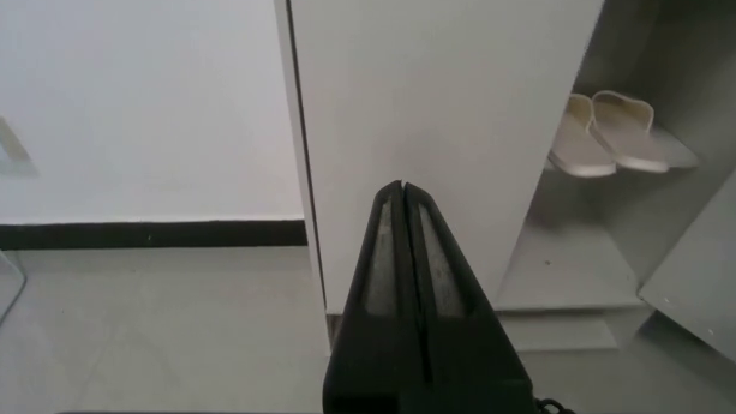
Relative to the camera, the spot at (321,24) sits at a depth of 27.1 centimeters.
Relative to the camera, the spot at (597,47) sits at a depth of 55.0 centimeters.
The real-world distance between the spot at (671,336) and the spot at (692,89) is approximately 41.1 centimeters.
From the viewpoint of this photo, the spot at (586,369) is 59.8 centimeters away.
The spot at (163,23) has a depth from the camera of 51.2 centimeters.
